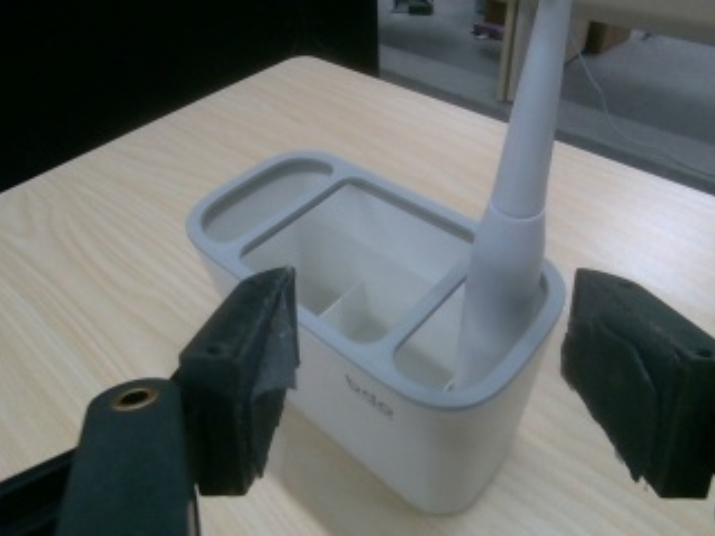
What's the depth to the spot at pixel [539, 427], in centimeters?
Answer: 24.8 centimeters
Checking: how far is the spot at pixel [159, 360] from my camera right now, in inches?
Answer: 11.9 inches
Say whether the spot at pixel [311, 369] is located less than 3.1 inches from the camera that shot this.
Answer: no
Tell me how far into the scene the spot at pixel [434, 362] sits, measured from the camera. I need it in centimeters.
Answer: 26.6 centimeters
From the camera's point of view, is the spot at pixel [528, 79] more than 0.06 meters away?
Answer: yes
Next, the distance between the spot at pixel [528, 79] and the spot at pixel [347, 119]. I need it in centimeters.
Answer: 38.7 centimeters
